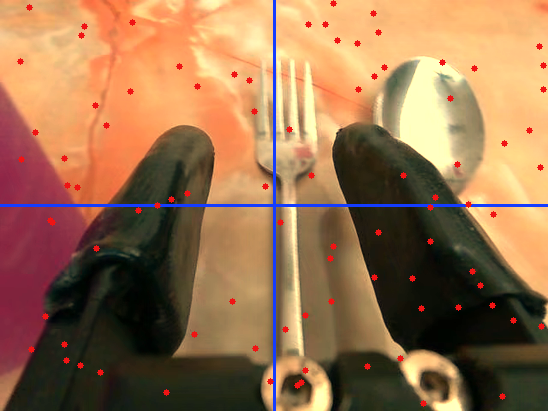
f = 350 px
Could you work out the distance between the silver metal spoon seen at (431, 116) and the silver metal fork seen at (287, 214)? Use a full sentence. The actual distance between the silver metal spoon seen at (431, 116) and the silver metal fork seen at (287, 214) is close to 6.2 cm.
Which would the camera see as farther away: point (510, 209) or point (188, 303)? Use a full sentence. Of the two, point (510, 209) and point (188, 303), the farther is point (510, 209).
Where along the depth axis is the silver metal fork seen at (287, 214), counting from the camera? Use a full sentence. The camera sees the silver metal fork seen at (287, 214) at a depth of 11.2 cm.
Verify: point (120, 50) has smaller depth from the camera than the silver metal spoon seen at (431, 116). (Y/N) N.
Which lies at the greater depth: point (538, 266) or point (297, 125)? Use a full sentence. Comparing point (538, 266) with point (297, 125), the object at greater depth is point (297, 125).
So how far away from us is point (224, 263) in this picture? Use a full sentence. The camera sees point (224, 263) at a depth of 10.4 cm.
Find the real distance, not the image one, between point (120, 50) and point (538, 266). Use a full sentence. Measured in 3D, the distance from point (120, 50) to point (538, 266) is 20.2 cm.
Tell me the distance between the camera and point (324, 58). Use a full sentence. The image puts point (324, 58) at a depth of 16.5 cm.
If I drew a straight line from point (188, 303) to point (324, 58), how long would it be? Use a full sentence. The vector from point (188, 303) to point (324, 58) has a length of 13.3 cm.
